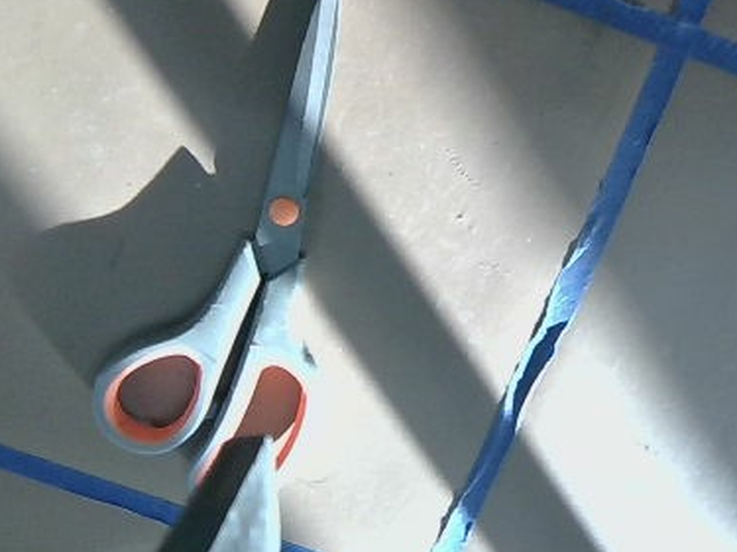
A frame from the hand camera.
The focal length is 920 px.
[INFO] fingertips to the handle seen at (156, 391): 20.8 centimeters.
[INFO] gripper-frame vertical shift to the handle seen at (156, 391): 5.4 centimeters down.
